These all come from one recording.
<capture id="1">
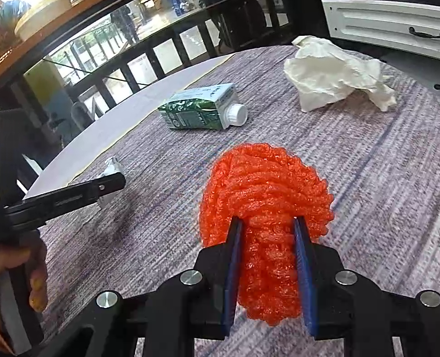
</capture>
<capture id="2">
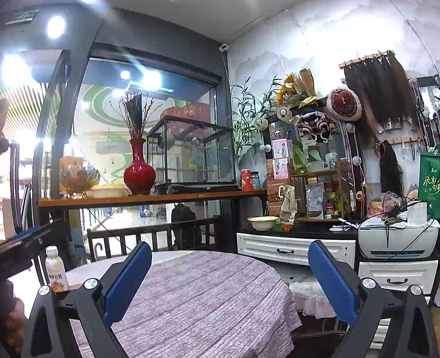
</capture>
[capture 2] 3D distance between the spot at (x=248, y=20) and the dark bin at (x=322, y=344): 259.3 centimetres.
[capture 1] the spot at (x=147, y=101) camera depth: 58.6 centimetres.
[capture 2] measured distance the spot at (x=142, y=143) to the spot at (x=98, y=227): 73.1 centimetres.
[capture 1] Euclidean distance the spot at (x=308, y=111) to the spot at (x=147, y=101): 39.2 centimetres.
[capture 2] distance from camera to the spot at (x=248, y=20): 163.4 centimetres.
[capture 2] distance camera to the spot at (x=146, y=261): 10.1 centimetres.
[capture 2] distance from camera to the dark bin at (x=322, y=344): 35.2 centimetres.
